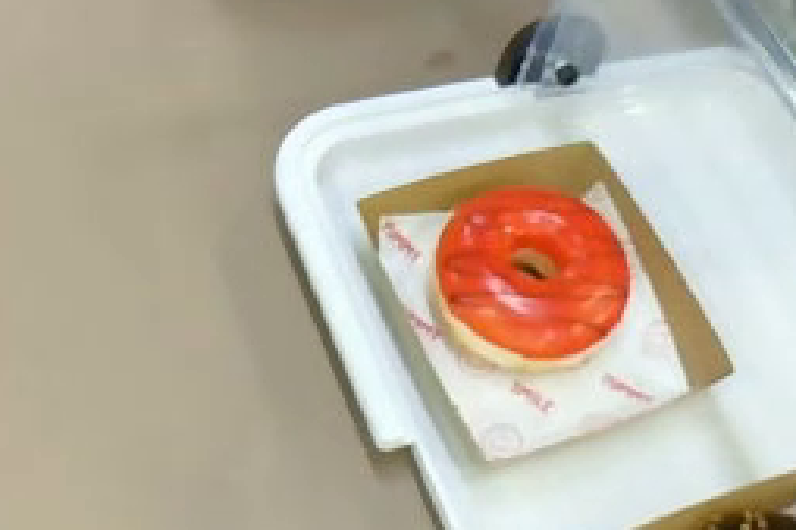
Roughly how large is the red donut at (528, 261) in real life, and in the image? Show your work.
True size ≈ 8.7 cm
Opposite edges: (437, 279), (628, 279)
Size in pixels = 628 − 437 = 191 px
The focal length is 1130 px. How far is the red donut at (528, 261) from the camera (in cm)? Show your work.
Distance from the camera = focal length × true size ÷ size in pixels = 1130 × 8.7 ÷ 191 = 51.5 cm
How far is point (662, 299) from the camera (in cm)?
53.3
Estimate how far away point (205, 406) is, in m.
0.481
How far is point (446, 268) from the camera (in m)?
0.498
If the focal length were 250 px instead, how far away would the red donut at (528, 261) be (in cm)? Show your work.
Distance from the camera = focal length × true size ÷ size in pixels = 250 × 8.7 ÷ 191 = 11.4 cm
